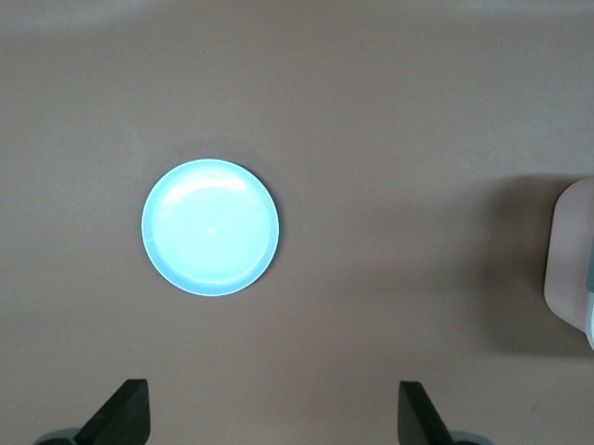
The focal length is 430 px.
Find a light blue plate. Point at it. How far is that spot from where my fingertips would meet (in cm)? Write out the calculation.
Where the fingertips would meet: at (273, 405), depth ≈ 16.4 cm
Light blue plate: at (210, 223), depth ≈ 58.4 cm
Ahead = object depth − fingertip depth = 58.4 − 16.4 = 42.0 cm
Right of the fingertips ≈ -11.3 cm
Down from the fingertips ≈ -9.2 cm
Straight-line distance = √(ahead² + right² + down²) = √(42.0² + (-11.3)² + (-9.2)²) = 44.5 cm
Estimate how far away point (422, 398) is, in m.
0.135
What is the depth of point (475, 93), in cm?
56.6
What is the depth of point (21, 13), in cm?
55.7
